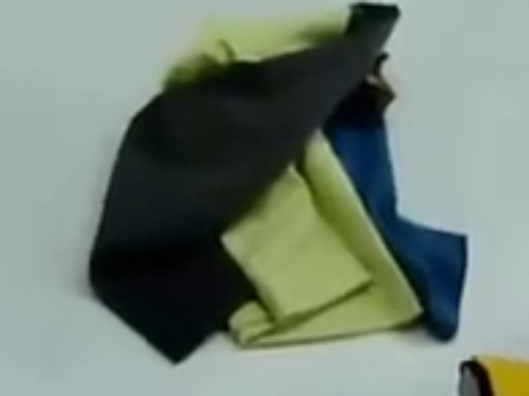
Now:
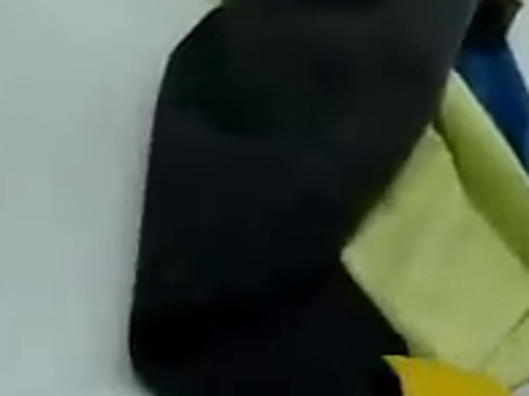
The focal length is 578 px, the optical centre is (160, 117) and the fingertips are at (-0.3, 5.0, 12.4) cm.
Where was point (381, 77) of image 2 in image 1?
[259, 138]
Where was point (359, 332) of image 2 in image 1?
[229, 282]
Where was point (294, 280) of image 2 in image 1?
[188, 246]
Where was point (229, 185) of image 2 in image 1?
[155, 192]
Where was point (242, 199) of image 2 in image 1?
[162, 199]
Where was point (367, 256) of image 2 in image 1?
[238, 241]
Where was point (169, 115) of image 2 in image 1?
[125, 153]
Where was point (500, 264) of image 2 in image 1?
[338, 258]
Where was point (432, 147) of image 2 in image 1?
[294, 184]
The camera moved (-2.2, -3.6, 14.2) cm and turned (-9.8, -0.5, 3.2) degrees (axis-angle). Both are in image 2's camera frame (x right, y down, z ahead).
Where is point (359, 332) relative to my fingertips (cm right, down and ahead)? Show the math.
Match in image 1: (229, 282)
Lens distortion: too large to triangulate
Depth ≈ 17.1 cm
Right of the camera ≈ 6.5 cm
Down from the camera ≈ 7.0 cm
Offset = (right, down, depth) - fingertips = (6.5, 7.0, 17.1) - (-0.3, 5.0, 12.4) = (6.8, 2.0, 4.7) cm
Between the fingers? no
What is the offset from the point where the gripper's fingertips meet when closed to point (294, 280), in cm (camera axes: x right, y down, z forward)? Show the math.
Match in image 1: (188, 246)
Lens distortion: small
Without the rotation = (188, 246) rotated by (9.8, 0.5, -3.2) degrees = (197, 143)
Shift in y = 143 - 280 = -137 px
Pixels from centre = 143 - 117 = 26 px
Depth = (focal length * move down - pixels from centre * move ahead) / shift = (578 * (-3.6) - 26 * 14.2) / (-137) = (-2080.8 - 369.2) / (-137) = -2450 / (-137) = 17.9 cm
Right of the camera ≈ 4.3 cm
Down from the camera ≈ 5.3 cm
Offset = (right, down, depth) - fingertips = (4.3, 5.3, 17.9) - (-0.3, 5.0, 12.4) = (4.6, 0.3, 5.5) cm
Between the fingers? no
